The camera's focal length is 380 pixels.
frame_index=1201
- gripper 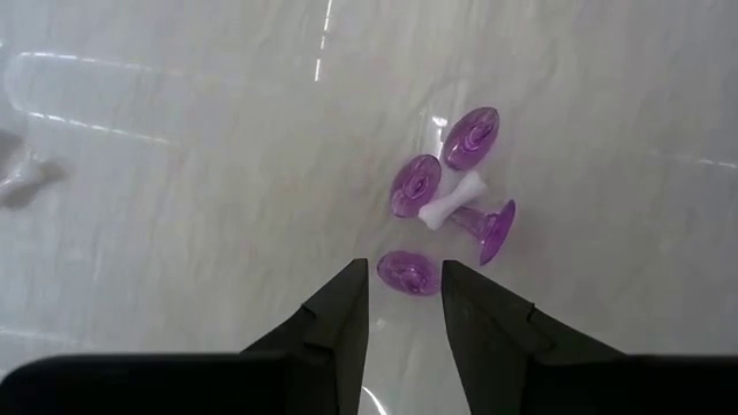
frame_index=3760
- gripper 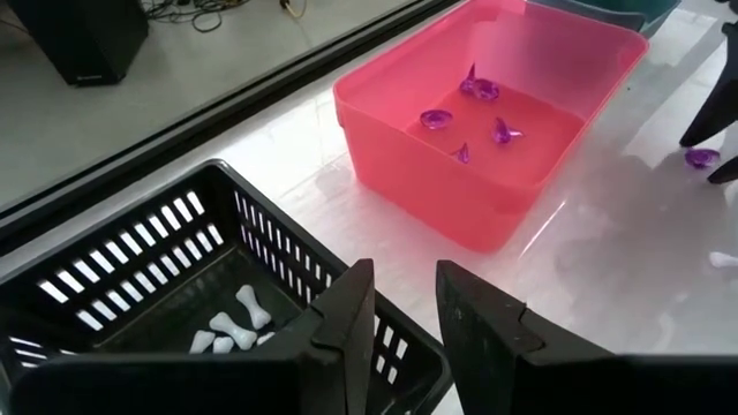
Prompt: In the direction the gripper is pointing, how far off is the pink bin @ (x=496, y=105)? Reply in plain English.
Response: The along-axis distance from the fingertips to the pink bin @ (x=496, y=105) works out to 21.7 cm.

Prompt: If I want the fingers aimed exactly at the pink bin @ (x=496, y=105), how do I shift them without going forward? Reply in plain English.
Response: To center the pink bin @ (x=496, y=105) on the tool axis, the gripper moves 9.0 cm to the right and 3.3 cm up.

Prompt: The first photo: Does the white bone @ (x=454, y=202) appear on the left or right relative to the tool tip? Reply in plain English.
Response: The white bone @ (x=454, y=202) lies to the gripper's right.

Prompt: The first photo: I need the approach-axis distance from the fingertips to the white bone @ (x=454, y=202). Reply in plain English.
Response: Along the tool axis, the white bone @ (x=454, y=202) sits beyond the tool tip by 2.6 cm.

